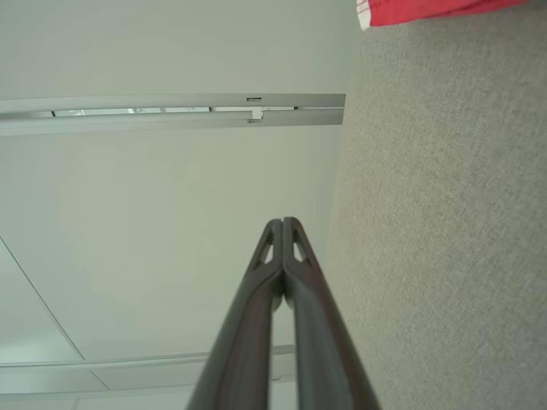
(1) Estimate, in the real 3D scene, the distance from the spot at (494, 194) to the spot at (249, 42).
Solution: ~0.492m
(2) Please compare the spot at (511, 169) and the spot at (194, 31) and say which is nearer to the camera.
Solution: the spot at (511, 169)
(3) Depth estimate for the spot at (458, 200), please.
Solution: ~0.180m
(4) Work out how far the spot at (194, 31) is from the spot at (458, 200).
Solution: ~0.512m
